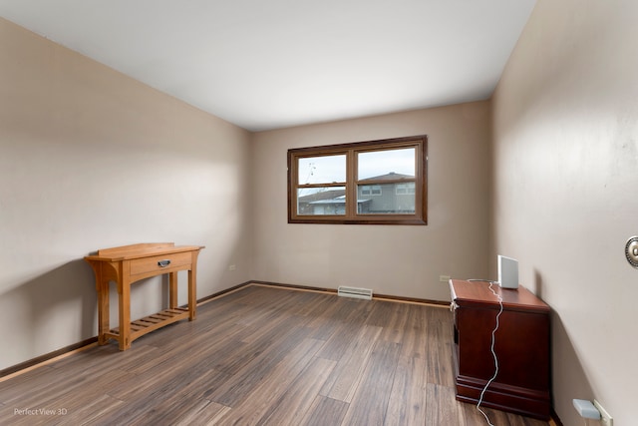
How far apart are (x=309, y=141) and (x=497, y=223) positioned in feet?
9.15

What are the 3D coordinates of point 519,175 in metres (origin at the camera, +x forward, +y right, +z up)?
(2.09, 1.59, 0.30)

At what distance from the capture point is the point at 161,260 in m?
2.65

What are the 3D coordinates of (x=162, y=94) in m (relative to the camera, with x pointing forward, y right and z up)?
(3.10, -1.82, 1.39)

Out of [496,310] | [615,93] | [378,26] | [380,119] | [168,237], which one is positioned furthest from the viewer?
[380,119]

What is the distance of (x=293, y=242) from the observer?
432 cm

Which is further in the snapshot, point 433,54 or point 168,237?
point 168,237

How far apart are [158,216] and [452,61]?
3.45 m

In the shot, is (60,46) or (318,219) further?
(318,219)

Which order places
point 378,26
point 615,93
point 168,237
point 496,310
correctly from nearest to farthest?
point 615,93 → point 496,310 → point 378,26 → point 168,237

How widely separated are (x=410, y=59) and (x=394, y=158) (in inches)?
59.2

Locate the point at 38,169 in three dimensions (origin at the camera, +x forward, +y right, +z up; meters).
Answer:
(2.11, -2.23, 0.35)

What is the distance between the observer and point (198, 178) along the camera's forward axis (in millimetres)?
3576

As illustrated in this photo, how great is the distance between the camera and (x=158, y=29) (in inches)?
80.0

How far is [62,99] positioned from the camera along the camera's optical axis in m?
2.25

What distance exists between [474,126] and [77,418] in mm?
4438

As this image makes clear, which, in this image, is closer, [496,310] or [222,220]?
[496,310]

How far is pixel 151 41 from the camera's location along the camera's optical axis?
2.18 metres

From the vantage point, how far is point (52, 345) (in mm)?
2180

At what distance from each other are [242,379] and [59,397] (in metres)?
1.15

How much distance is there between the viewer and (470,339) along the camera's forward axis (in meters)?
1.74

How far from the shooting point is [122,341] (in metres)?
2.32

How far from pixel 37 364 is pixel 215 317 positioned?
1.43 m
